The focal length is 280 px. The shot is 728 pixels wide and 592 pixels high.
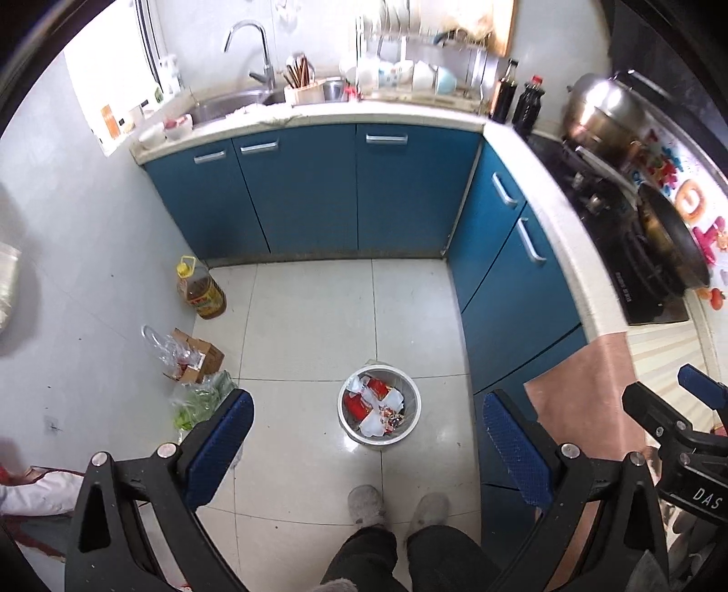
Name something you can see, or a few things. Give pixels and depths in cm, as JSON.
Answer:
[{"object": "round white plastic trash bin", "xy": [379, 412], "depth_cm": 83.9}]

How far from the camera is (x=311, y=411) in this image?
102.2 centimetres

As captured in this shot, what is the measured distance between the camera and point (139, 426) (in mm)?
686

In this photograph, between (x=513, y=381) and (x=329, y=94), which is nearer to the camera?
(x=513, y=381)

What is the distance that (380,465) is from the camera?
0.930 meters

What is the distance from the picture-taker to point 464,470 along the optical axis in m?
0.909

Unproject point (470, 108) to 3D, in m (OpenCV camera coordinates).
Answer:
(0.356, -0.682, 0.715)

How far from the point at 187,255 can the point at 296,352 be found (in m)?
0.722

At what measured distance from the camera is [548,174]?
562 millimetres

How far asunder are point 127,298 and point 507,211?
125.5 centimetres

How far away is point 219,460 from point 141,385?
1046 millimetres

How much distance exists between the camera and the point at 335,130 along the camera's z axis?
0.731 m

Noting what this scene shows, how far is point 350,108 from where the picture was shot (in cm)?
69.6

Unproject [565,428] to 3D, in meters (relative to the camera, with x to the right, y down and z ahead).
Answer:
(0.382, 0.228, 0.396)

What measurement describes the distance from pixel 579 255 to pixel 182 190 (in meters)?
1.278

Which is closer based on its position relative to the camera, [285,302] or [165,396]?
[165,396]

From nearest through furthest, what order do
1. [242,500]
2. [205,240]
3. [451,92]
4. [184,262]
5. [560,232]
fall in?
[560,232], [451,92], [242,500], [184,262], [205,240]

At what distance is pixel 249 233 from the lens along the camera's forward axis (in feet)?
3.689
